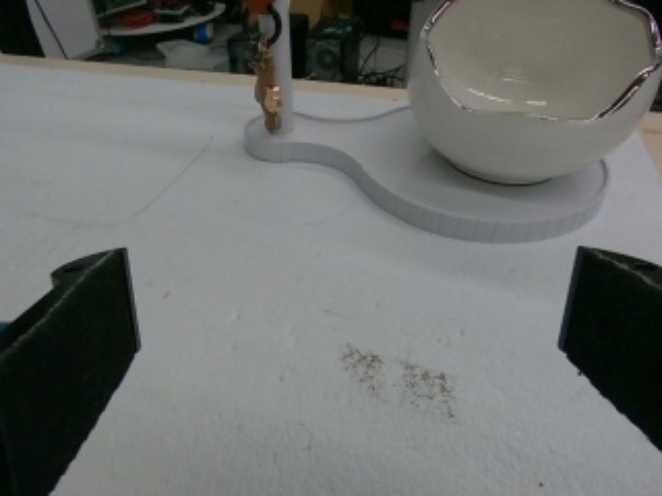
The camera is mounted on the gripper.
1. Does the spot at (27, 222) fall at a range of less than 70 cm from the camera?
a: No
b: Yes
b
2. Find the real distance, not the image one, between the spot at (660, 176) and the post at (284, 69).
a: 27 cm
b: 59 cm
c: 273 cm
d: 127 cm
a
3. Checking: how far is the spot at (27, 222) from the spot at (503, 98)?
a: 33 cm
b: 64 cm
a
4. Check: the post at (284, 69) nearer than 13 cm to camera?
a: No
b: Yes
a
